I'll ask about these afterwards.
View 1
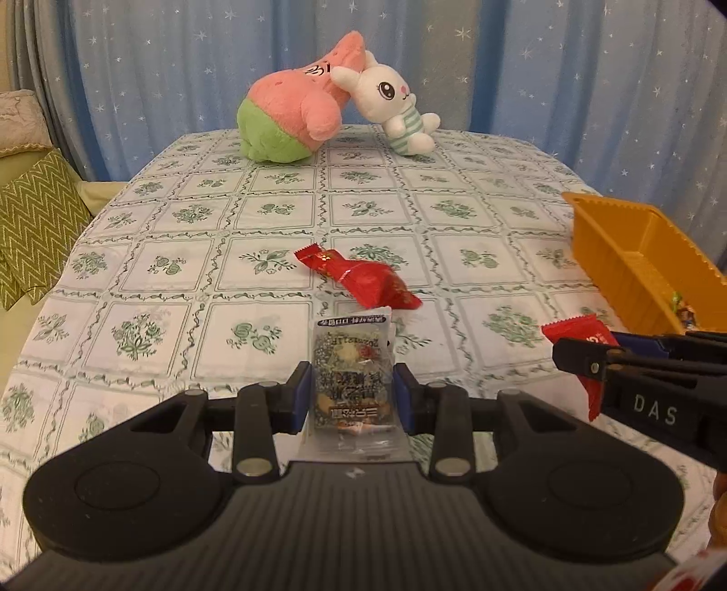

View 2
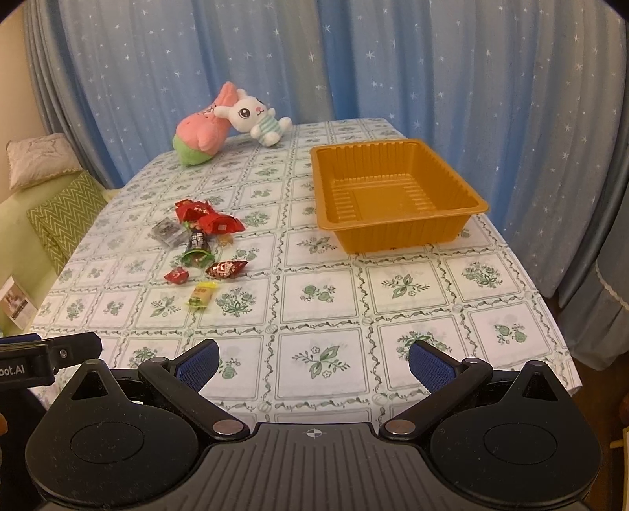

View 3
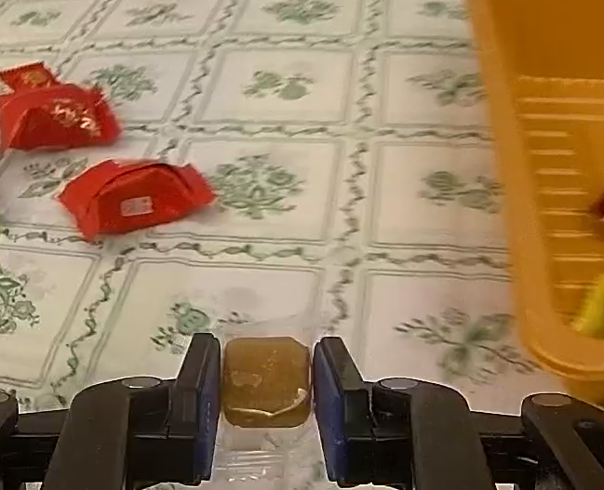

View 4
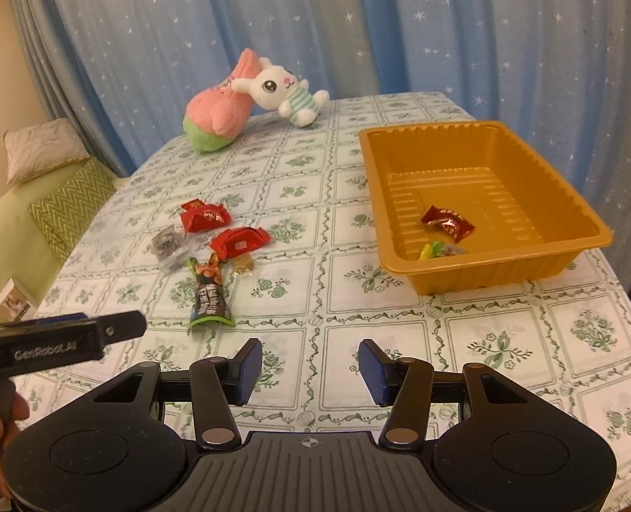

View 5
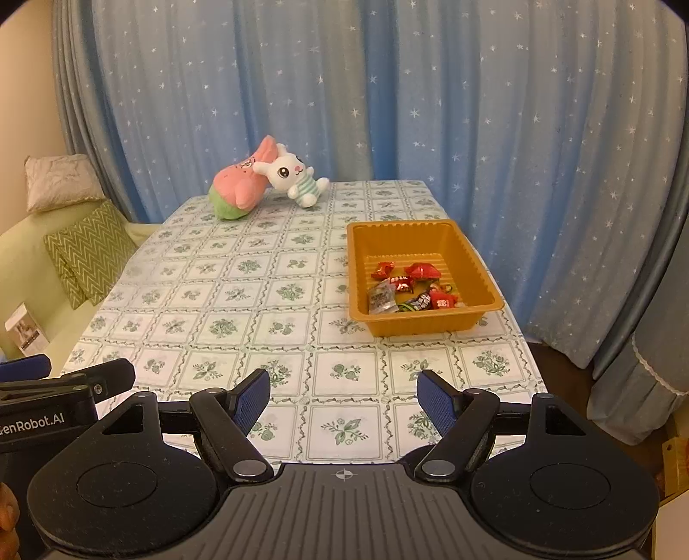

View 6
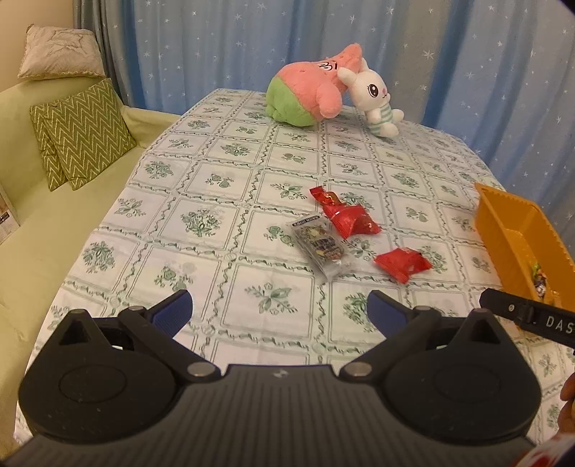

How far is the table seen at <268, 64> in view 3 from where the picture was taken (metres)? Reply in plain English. It's about 0.401 meters away.
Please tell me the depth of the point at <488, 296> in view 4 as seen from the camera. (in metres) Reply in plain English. Its depth is about 0.242 meters.
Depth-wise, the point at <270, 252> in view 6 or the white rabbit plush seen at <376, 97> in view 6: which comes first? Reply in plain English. That would be the point at <270, 252> in view 6.
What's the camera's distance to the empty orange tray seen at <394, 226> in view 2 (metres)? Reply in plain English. Somewhere near 0.325 meters.
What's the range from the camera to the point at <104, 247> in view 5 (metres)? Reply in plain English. 1.139 meters or so.
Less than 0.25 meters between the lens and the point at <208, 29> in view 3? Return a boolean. false
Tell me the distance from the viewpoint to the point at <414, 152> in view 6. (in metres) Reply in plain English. 0.526 meters, roughly.
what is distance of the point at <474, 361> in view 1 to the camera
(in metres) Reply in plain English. Depth: 0.224 meters.
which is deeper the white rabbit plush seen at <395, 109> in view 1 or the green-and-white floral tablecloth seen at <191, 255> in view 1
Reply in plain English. I think the white rabbit plush.
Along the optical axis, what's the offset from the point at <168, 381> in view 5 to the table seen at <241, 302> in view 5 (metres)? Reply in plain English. About 0.130 meters further away.
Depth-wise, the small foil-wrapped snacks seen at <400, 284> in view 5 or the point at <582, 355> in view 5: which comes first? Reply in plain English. That's the small foil-wrapped snacks seen at <400, 284> in view 5.
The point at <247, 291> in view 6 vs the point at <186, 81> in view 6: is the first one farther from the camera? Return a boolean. false
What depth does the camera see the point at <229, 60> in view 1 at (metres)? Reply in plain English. The depth is 0.669 meters.
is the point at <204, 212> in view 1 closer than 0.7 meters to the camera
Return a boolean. true
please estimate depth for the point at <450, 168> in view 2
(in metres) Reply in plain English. Estimated at 0.387 meters.
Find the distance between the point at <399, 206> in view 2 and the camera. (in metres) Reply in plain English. I'd estimate 0.442 meters.
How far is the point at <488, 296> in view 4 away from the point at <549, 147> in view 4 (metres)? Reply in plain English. Around 0.761 meters.
